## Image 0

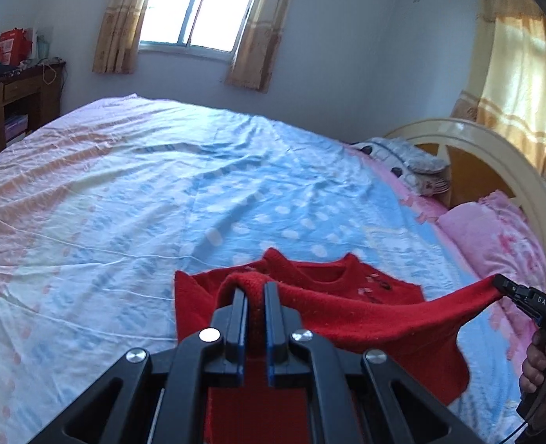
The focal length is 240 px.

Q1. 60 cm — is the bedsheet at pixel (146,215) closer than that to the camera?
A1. yes

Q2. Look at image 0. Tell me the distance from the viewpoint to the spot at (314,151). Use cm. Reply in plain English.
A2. Relative to the camera, the spot at (314,151) sits at a depth of 92.8 cm.

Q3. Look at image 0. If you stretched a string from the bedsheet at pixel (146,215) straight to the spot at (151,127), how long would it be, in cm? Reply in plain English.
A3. The spot at (151,127) lies at a distance from the bedsheet at pixel (146,215) of about 45.4 cm.

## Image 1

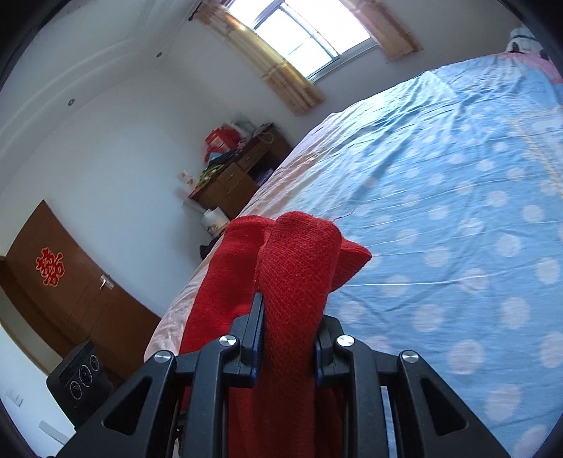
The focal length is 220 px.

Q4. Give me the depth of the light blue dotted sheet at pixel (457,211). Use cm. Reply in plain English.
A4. The camera sees the light blue dotted sheet at pixel (457,211) at a depth of 18.6 cm.

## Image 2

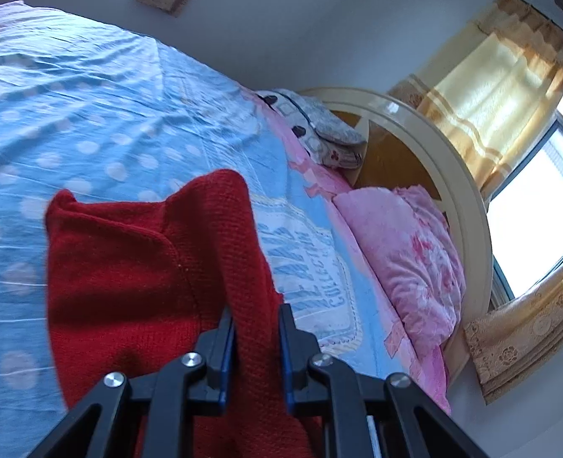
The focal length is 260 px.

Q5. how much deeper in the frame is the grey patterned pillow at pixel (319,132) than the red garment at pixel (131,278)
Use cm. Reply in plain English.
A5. The additional distance from the camera to the grey patterned pillow at pixel (319,132), beyond the red garment at pixel (131,278), is 93.4 cm.

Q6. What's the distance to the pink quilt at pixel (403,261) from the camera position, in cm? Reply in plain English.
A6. The pink quilt at pixel (403,261) sits 66.4 cm from the camera.

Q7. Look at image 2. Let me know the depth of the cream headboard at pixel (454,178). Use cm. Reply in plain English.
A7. Seen from the camera, the cream headboard at pixel (454,178) lies at a depth of 89.3 cm.

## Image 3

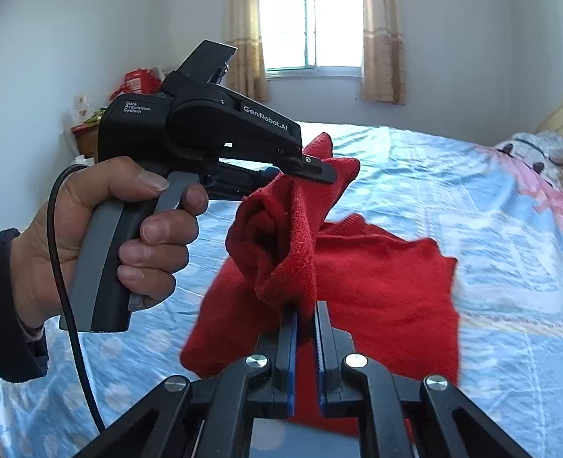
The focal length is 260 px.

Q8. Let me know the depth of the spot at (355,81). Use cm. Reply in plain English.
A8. The spot at (355,81) is at a depth of 174.9 cm.

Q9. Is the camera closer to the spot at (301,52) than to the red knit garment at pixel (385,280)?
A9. no

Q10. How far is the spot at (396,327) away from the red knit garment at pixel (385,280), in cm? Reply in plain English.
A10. The spot at (396,327) and the red knit garment at pixel (385,280) are 6.4 cm apart.

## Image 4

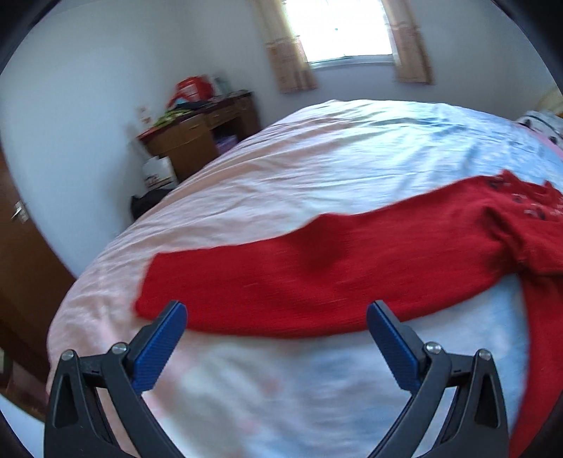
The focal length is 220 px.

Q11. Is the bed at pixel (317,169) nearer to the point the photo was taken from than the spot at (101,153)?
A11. yes

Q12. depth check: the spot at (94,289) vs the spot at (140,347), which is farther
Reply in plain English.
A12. Comparing how far the spot at (94,289) and the spot at (140,347) are from the camera, the farther is the spot at (94,289).

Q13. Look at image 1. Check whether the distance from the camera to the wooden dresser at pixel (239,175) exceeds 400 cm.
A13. no

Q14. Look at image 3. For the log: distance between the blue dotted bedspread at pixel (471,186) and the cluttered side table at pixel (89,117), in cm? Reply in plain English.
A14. From the blue dotted bedspread at pixel (471,186) to the cluttered side table at pixel (89,117) it is 233.2 cm.

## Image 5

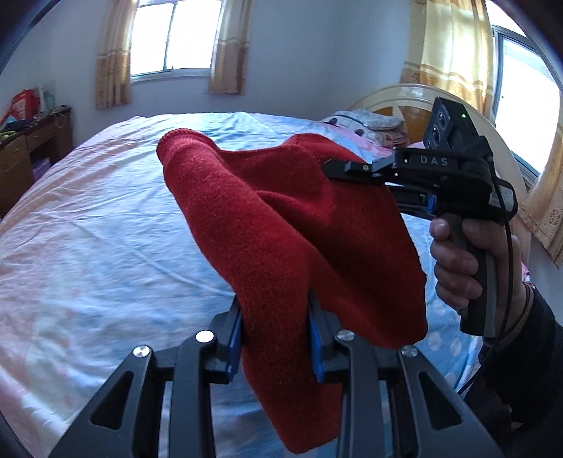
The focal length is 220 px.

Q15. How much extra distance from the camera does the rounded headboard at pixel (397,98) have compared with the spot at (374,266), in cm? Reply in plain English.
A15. Measured from the camera, the rounded headboard at pixel (397,98) sits behind the spot at (374,266) by 94.5 cm.

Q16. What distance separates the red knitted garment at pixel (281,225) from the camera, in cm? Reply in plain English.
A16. The distance from the camera to the red knitted garment at pixel (281,225) is 11.1 cm.

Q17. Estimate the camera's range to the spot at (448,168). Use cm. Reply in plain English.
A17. The spot at (448,168) appears at a camera distance of 10.2 cm.

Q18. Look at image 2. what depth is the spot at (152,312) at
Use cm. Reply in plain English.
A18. From the look of it, the spot at (152,312) is 13.1 cm from the camera.

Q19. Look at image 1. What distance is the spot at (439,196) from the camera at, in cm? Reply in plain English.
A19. Looking through the camera, the spot at (439,196) is about 22.0 cm away.

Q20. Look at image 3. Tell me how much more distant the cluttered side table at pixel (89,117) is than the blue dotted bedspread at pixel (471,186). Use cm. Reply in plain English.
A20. Depth-wise, the cluttered side table at pixel (89,117) exceeds the blue dotted bedspread at pixel (471,186) by 101.1 cm.

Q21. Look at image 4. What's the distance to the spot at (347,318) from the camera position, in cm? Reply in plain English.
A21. Seen from the camera, the spot at (347,318) lies at a depth of 13.8 cm.

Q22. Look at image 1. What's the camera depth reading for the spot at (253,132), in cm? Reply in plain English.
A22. The distance between the lens and the spot at (253,132) is 218.2 cm.

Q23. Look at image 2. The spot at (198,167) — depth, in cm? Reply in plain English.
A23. The depth of the spot at (198,167) is 37.2 cm.

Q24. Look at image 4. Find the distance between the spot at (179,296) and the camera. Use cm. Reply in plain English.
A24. The distance between the lens and the spot at (179,296) is 18.7 cm.

